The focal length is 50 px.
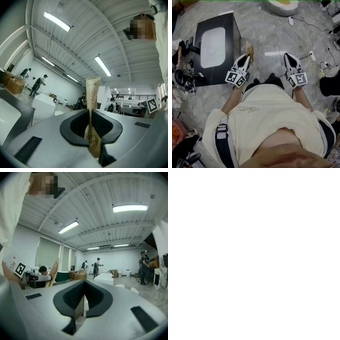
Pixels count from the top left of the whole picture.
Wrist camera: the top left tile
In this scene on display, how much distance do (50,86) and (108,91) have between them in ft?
17.08

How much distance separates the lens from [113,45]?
1.26 meters

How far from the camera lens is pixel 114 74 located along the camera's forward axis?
8.253 feet

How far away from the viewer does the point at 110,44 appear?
1.28 meters

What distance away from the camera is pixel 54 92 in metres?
4.65

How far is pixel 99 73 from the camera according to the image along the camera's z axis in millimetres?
2956

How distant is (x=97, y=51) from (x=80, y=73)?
238.4 cm

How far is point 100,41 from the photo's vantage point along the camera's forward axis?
132.0cm

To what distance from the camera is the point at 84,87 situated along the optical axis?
611.6 cm

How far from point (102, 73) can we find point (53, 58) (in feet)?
12.29

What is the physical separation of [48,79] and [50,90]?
1.09 m

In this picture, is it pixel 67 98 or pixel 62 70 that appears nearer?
pixel 62 70

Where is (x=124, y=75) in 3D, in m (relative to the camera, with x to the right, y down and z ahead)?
(2.237, -0.472, 2.185)

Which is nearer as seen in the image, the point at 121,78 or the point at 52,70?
the point at 121,78

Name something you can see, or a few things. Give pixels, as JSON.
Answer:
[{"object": "pouch", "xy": [92, 95]}]

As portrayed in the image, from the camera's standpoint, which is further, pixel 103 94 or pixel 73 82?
pixel 73 82

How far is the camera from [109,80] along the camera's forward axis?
324.0 centimetres

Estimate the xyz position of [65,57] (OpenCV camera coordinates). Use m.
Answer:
(-1.155, -1.645, 2.815)
